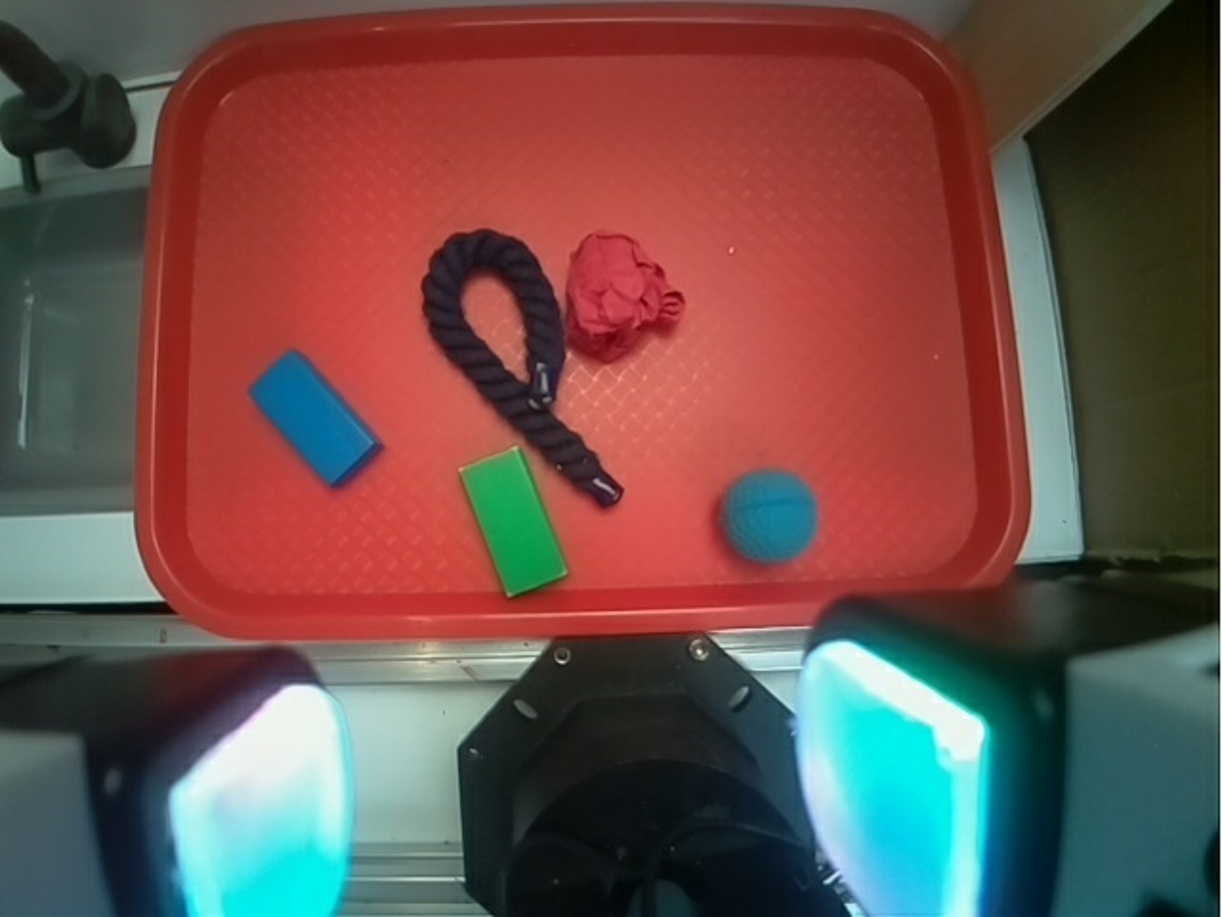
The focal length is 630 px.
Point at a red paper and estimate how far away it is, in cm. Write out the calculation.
Position in the image: (619, 295)
Opposite edges: (566, 330), (654, 262)
Span in the image = sqrt((654 - 566)**2 + (330 - 262)**2) = 111 px
True span ~ 5.1 cm
Distance from the camera = focal length * true span / span in the image = 630 * 5.1 / 111 = 28.9 cm
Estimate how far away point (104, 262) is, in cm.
30.5
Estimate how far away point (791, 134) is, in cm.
30.2
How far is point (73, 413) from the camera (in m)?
0.300
